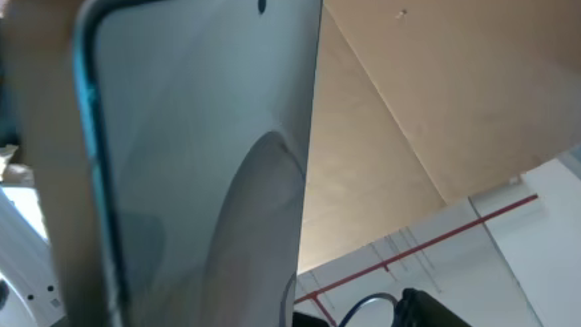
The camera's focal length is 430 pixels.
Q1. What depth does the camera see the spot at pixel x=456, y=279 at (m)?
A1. 3.177 m

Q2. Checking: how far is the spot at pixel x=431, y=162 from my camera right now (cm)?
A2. 92.4 cm

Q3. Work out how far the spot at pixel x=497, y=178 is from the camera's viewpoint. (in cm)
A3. 91.7 cm

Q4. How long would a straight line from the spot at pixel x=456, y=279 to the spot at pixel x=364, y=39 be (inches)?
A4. 109.4 in

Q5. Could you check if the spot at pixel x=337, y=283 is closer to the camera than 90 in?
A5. No

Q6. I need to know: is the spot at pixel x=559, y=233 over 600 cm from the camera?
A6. No

